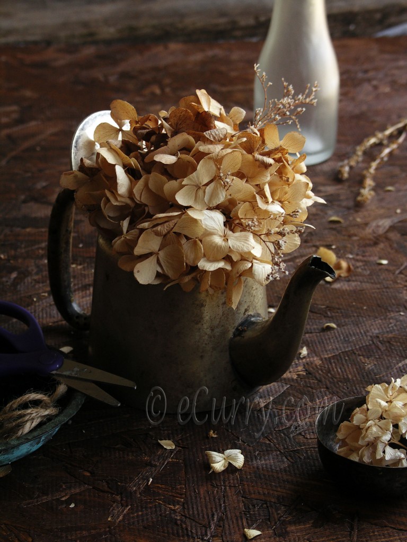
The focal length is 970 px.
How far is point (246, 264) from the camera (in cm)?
62.2
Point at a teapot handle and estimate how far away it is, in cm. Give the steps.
Position in the image: (63, 261)
Opposite edges: (59, 193), (70, 324)
Apparent size = √((70 − 59)² + (324 − 193)²) = 131 px
Physical size ≈ 10.0 cm
Distance = focal length × physical size / apparent size = 970 × 10.0 / 131 = 74.0 cm
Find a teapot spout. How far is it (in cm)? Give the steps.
Position in the image: (276, 332)
Opposite edges: (242, 382), (322, 261)
Apparent size = √((322 − 242)² + (382 − 261)²) = 145 px
Physical size ≈ 9.9 cm
Distance = focal length × physical size / apparent size = 970 × 9.9 / 145 = 66.2 cm
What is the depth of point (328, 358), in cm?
74.7
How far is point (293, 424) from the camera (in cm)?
68.3
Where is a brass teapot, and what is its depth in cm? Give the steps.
Position in the image: (178, 324)
Opposite edges: (50, 276), (289, 365)
Apparent size = √((289 − 50)² + (365 − 276)²) = 255 px
Physical size ≈ 17.6 cm
Distance = focal length × physical size / apparent size = 970 × 17.6 / 255 = 66.9 cm
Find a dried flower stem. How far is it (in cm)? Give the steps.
Position in the image: (283, 104)
Opposite edges: (255, 110), (315, 96)
Apparent size = √((315 − 255)² + (110 − 96)²) = 62 px
Physical size ≈ 4.2 cm
Distance = focal length × physical size / apparent size = 970 × 4.2 / 62 = 65.7 cm
